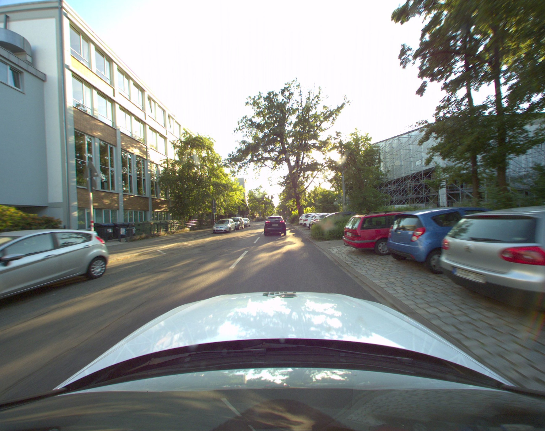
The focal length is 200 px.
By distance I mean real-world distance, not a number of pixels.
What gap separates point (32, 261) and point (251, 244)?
7.86 m

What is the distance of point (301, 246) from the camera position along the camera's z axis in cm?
1024

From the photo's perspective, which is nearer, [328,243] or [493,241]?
[493,241]

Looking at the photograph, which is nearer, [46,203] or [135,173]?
[46,203]

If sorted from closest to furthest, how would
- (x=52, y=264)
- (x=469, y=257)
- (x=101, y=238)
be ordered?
1. (x=469, y=257)
2. (x=52, y=264)
3. (x=101, y=238)

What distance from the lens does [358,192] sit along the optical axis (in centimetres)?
1871

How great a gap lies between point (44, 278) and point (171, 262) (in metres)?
3.19

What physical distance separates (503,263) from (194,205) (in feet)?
84.3

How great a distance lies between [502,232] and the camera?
10.1 feet

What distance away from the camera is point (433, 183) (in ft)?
62.0

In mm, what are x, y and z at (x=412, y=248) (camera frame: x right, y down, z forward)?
(3501, 817, 5045)

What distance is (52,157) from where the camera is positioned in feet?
50.9

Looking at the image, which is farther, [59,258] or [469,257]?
[59,258]

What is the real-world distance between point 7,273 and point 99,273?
2.07 m

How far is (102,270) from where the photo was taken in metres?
6.15

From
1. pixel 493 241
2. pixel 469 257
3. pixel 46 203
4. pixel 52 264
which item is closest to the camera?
pixel 493 241

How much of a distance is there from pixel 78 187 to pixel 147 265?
14.2 meters

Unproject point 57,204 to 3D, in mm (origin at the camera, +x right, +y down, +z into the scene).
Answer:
(-15831, -792, 15442)

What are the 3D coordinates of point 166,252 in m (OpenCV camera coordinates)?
(-5.18, 1.80, 10.18)

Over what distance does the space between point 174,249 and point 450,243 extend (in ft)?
38.5

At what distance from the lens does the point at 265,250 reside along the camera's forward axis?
30.7 feet

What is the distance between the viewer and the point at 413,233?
5111 mm

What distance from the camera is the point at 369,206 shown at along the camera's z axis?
1821 cm
